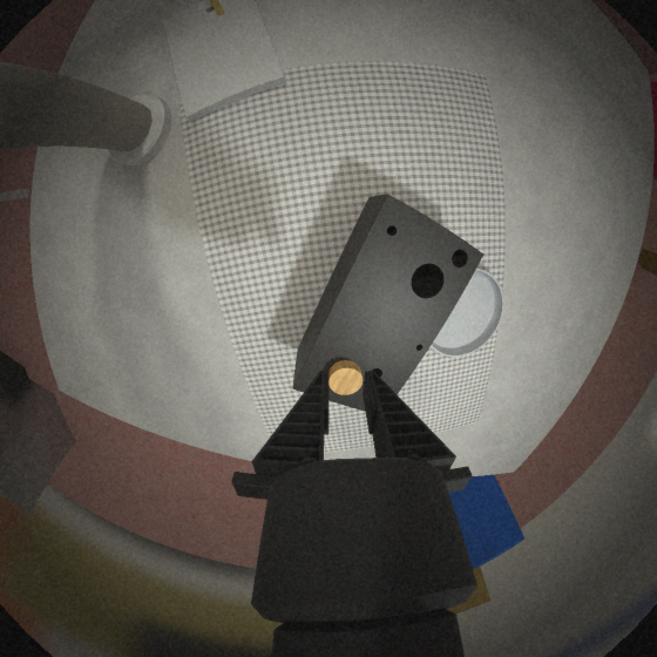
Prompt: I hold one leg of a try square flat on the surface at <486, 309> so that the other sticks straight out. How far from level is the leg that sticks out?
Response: 90°

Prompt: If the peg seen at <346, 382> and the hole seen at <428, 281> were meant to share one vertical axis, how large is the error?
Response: 4.6 in

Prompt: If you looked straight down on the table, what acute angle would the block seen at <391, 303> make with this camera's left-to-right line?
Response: 66°

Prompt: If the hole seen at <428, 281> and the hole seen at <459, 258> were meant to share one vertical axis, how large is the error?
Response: 1.4 in

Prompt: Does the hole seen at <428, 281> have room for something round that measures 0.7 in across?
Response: Yes

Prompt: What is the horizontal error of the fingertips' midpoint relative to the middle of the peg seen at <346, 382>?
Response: 2.1 in

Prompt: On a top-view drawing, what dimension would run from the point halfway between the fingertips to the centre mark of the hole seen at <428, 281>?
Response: 3.4 in

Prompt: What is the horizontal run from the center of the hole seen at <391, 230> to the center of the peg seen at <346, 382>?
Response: 5.4 in

